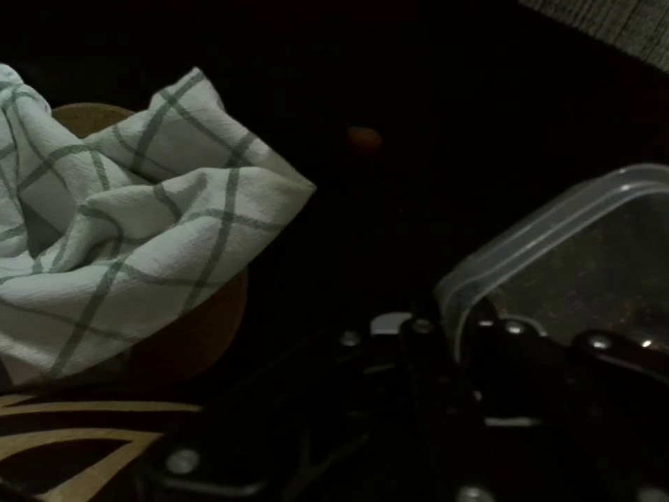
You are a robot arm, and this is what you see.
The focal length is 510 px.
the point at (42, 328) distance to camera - 23.0 cm
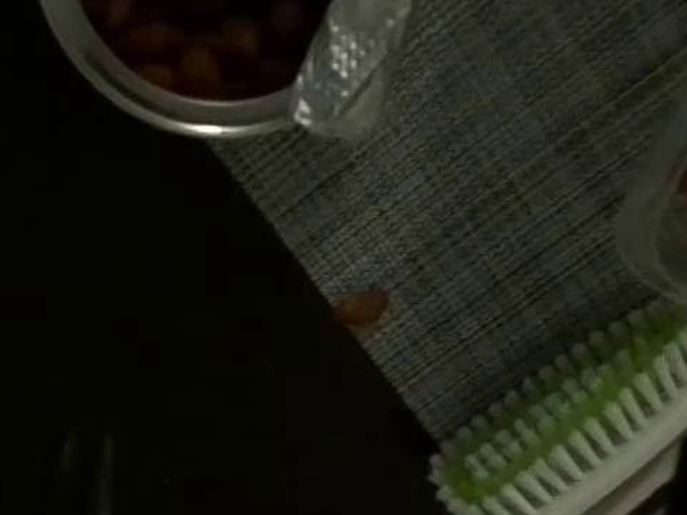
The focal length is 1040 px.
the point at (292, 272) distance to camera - 33.5 cm
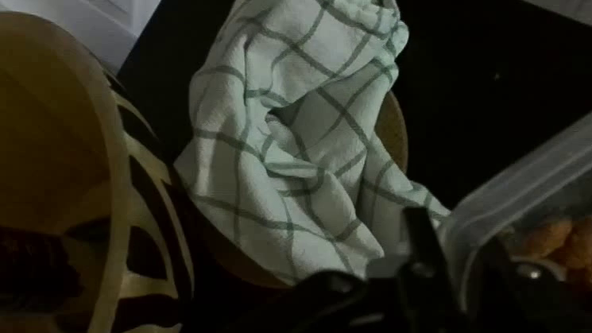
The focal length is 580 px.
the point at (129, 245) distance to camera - 29.2 cm
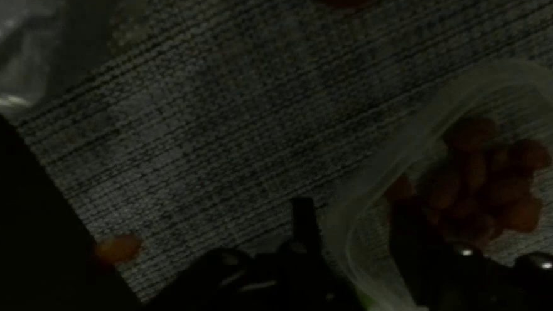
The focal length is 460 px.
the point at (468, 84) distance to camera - 17.1 cm
